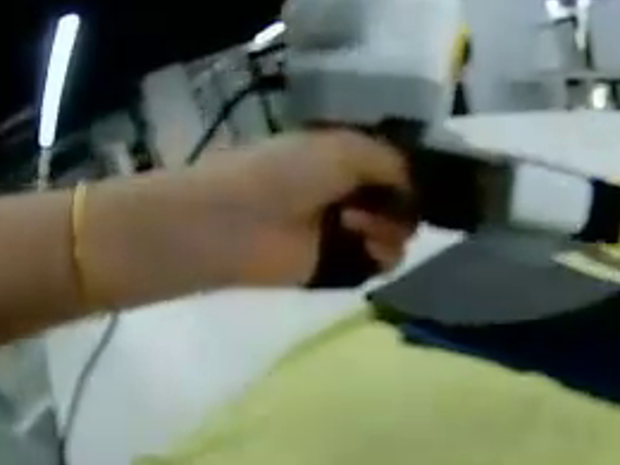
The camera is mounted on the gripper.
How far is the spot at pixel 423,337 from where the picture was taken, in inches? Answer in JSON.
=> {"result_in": 13}
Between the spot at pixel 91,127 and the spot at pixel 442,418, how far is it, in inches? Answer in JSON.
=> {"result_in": 214}
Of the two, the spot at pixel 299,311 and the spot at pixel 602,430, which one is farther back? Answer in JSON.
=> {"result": "spot at pixel 299,311"}
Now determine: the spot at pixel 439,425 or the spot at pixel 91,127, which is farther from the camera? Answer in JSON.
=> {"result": "spot at pixel 91,127"}
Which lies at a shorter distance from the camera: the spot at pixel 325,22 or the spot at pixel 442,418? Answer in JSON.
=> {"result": "spot at pixel 325,22"}
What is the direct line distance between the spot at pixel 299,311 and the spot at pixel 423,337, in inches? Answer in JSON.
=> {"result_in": 7}
